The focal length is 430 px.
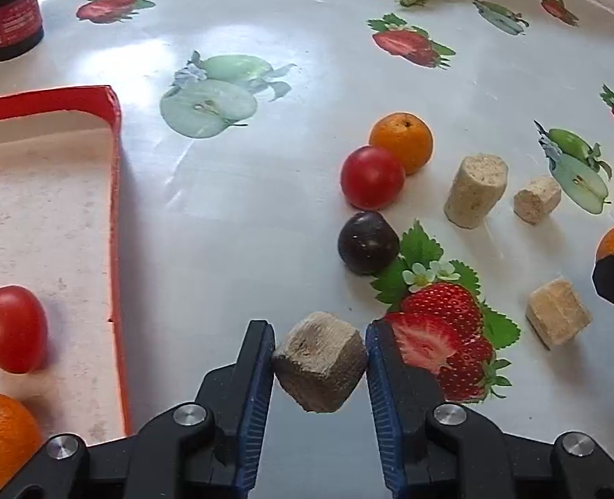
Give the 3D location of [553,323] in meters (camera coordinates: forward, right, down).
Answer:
(0.179, 0.117, 0.037)

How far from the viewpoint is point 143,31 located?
29.1 cm

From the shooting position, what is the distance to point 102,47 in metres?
0.274

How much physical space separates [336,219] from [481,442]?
156 millimetres

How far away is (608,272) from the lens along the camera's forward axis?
143 millimetres

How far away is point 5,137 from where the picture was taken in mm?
203

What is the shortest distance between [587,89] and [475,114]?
0.651 feet

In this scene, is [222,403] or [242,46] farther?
[242,46]

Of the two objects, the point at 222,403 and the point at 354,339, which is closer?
the point at 222,403

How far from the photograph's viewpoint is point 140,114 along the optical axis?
23.8 centimetres

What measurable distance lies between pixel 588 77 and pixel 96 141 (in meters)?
0.484

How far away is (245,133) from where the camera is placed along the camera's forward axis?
239 mm

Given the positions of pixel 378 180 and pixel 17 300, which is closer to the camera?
pixel 17 300

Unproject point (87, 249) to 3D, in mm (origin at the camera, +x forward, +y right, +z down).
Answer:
(182, -102, 1)

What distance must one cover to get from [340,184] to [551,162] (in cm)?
17.3

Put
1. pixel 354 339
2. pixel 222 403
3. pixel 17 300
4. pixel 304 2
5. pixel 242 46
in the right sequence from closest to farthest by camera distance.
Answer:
pixel 222 403, pixel 354 339, pixel 17 300, pixel 242 46, pixel 304 2

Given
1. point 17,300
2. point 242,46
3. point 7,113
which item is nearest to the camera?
point 17,300

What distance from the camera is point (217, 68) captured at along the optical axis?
0.272 meters

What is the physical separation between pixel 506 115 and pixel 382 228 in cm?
18.6

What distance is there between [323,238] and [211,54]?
0.562ft

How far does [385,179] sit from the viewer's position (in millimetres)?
205

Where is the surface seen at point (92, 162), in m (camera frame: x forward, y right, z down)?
(0.209, -0.117, -0.045)

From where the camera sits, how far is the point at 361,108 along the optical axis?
0.268m
